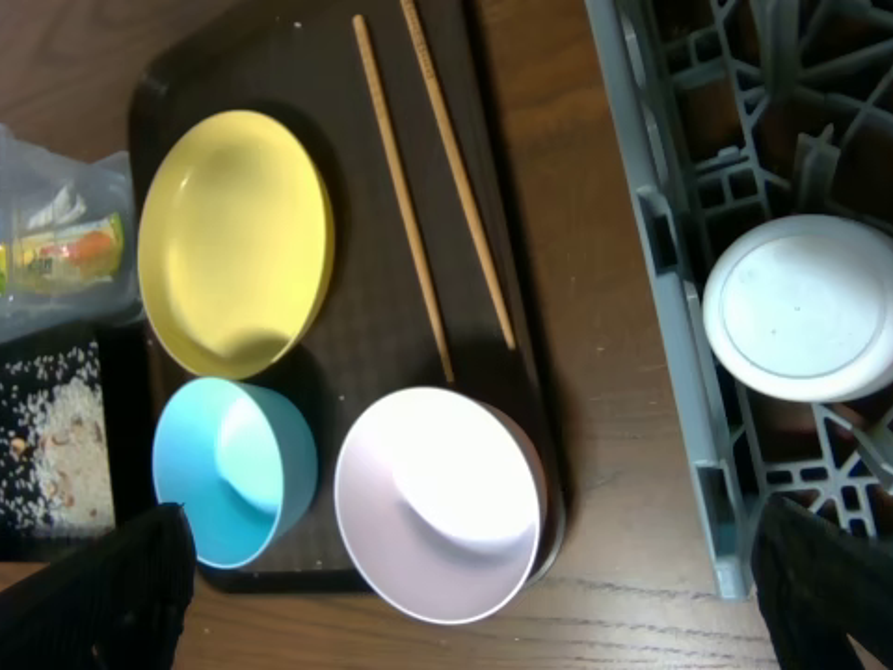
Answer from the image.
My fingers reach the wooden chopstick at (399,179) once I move 4.0 centimetres left, 0.4 centimetres up and 29.6 centimetres forward.
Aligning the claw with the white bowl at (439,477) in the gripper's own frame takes 1.4 centimetres left and 14.9 centimetres down.
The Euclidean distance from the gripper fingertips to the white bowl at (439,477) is 25.8 centimetres.
